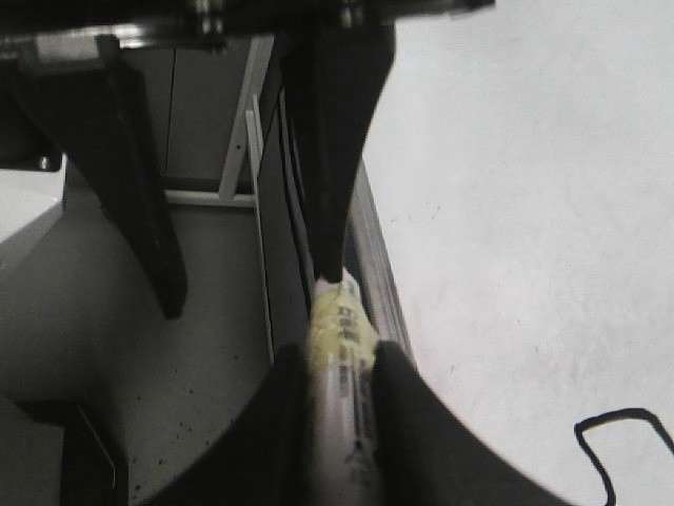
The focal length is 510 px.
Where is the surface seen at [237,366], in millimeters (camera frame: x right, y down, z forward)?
(-232, 278, 1156)

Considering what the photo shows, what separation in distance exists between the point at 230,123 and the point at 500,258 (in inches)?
33.11

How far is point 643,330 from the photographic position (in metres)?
0.26

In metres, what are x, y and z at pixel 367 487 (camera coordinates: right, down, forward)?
(0.004, 0.037, 0.079)

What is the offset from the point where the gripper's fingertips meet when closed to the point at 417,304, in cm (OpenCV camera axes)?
(4.6, 0.7, 20.1)

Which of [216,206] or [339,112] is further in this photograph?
[216,206]

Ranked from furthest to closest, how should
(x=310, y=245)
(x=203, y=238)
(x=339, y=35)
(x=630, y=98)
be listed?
(x=203, y=238) → (x=630, y=98) → (x=310, y=245) → (x=339, y=35)

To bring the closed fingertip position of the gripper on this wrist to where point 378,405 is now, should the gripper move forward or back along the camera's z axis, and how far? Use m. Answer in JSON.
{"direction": "back", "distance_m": 0.023}

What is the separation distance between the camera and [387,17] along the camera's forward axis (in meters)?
0.13

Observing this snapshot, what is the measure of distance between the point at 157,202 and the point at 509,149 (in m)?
0.26

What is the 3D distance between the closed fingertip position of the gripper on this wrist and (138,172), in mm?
70

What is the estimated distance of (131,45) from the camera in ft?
0.39

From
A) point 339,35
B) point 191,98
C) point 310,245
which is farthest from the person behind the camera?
point 191,98

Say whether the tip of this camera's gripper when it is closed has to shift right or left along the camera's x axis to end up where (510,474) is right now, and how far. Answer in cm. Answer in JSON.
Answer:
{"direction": "right", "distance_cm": 2.1}

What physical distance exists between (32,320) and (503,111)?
1.20m

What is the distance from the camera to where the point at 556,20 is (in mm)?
351

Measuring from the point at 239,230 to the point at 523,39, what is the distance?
106.1cm

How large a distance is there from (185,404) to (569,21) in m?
1.03

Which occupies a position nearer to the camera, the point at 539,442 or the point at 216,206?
the point at 539,442

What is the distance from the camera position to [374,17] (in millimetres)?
134

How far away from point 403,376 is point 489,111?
11.50 inches

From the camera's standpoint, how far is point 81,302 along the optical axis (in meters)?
1.22

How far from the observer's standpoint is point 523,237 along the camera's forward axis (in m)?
0.30

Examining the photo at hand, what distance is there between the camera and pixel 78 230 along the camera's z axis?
131.8 centimetres

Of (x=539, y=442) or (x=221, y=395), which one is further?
(x=221, y=395)

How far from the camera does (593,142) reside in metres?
0.30

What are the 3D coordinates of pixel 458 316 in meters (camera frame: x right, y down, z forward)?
(0.069, 0.044, 0.302)
